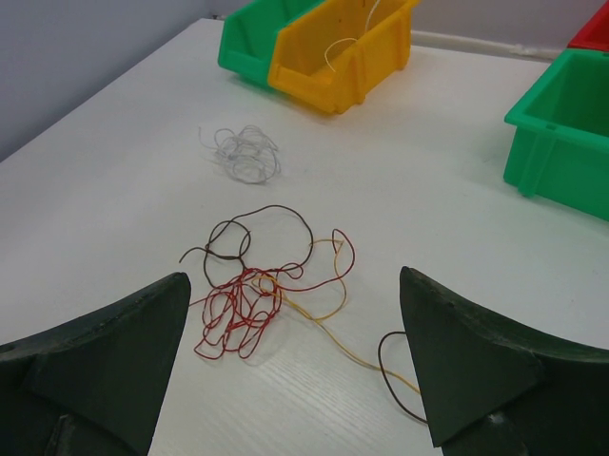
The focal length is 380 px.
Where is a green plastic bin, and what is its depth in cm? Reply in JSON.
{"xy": [559, 156], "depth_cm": 29.9}
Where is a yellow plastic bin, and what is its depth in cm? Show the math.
Pixel: (301, 64)
Edges: (273, 56), (408, 56)
Size in the image = 408 − 273 = 135 px
Physical size ≈ 17.9 cm
Depth = focal length × physical size ÷ size in the image = 380 × 17.9 ÷ 135 = 50.4 cm
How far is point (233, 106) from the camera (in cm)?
54.4
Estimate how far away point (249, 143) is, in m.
0.48
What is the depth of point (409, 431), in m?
0.26
